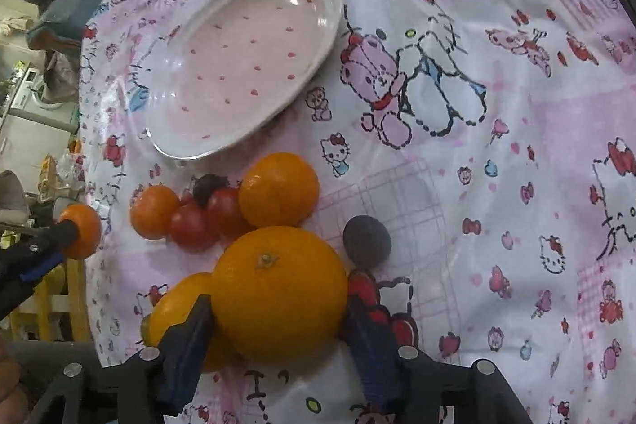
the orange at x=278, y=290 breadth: 6 cm
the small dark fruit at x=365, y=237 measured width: 2 cm
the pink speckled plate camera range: 20 cm
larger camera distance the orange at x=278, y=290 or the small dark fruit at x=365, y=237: the small dark fruit
